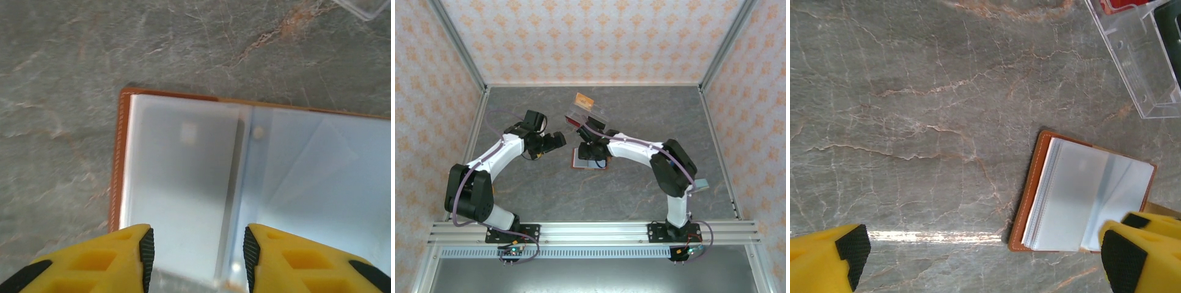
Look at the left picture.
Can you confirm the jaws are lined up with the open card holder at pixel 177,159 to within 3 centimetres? yes
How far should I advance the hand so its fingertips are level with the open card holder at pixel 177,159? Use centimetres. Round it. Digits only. 4
